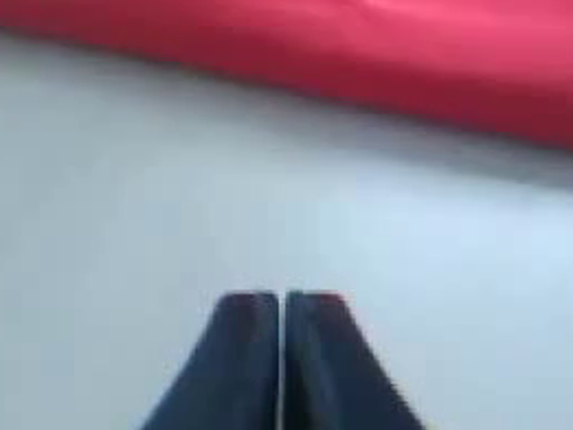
Input: Point column 216, row 382 or point column 88, row 323, which one's closer? Tell me briefly.
Output: Should be point column 216, row 382.
Input: what depth is point column 36, row 152 at
[cm] Answer in a sentence.
Output: The camera is 37.4cm from point column 36, row 152.
Input: how far apart point column 376, row 16 and point column 216, row 382
[cm] Tell me briefly.
Output: Around 32.0cm, point to point.
